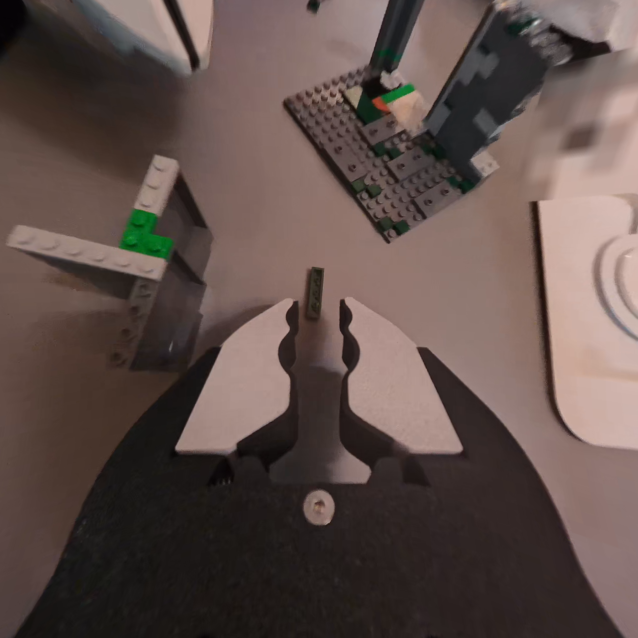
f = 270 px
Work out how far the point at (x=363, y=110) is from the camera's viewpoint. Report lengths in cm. 19.6 cm
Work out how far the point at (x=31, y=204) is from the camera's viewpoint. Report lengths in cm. 15.5 cm
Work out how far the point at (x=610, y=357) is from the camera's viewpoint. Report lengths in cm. 18.7 cm
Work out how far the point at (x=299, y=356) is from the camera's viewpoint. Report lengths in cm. 16.0 cm
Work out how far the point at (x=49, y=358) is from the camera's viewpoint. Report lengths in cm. 14.1 cm
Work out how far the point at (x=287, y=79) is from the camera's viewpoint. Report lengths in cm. 20.0 cm
